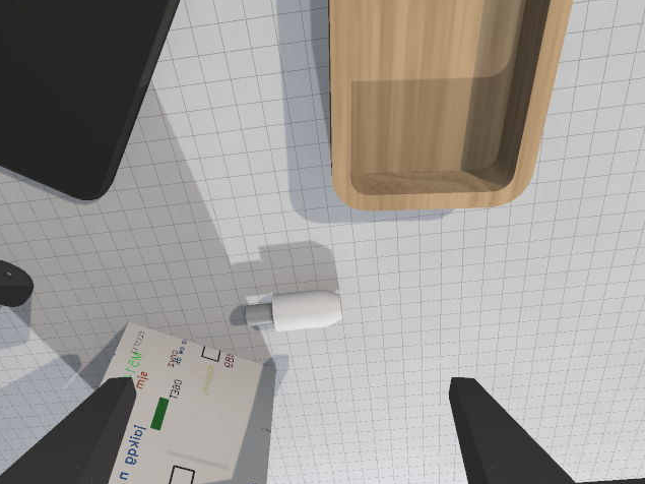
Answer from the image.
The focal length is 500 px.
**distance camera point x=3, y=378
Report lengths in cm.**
Looking through the camera, point x=3, y=378 is about 25.5 centimetres away.

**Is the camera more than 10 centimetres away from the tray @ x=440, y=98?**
Yes

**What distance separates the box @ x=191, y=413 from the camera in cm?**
The estimated depth of the box @ x=191, y=413 from the camera is 21.1 centimetres.

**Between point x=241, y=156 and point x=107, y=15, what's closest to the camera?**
The nearer to the camera, of point x=241, y=156 and point x=107, y=15, is point x=107, y=15.

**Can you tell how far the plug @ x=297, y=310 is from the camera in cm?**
The distance between the lens and the plug @ x=297, y=310 is 21.3 centimetres.

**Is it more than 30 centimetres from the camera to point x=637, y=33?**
No

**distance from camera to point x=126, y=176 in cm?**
In this image, the depth of point x=126, y=176 is roughly 19.3 centimetres.

